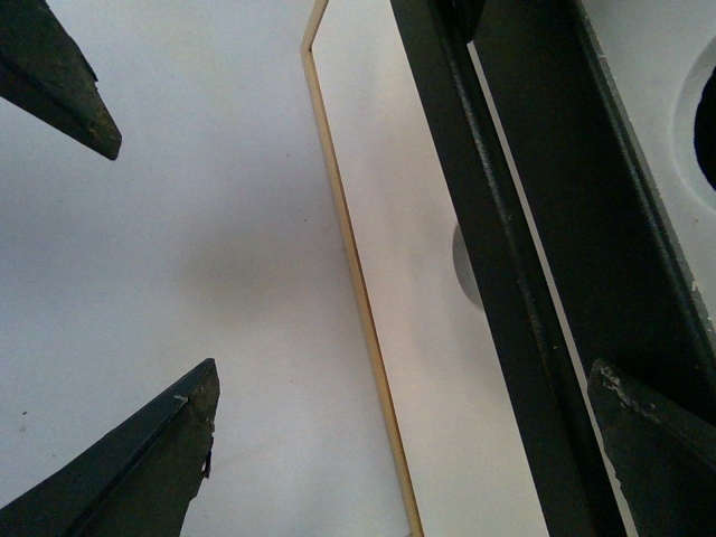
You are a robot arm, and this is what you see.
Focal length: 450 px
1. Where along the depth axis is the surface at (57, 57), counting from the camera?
~0.098 metres
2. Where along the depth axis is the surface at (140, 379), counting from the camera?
~0.201 metres
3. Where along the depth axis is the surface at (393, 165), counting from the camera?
~0.192 metres
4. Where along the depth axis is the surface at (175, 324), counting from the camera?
~0.212 metres
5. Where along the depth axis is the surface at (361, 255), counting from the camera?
~0.239 metres
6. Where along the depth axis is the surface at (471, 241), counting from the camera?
~0.097 metres
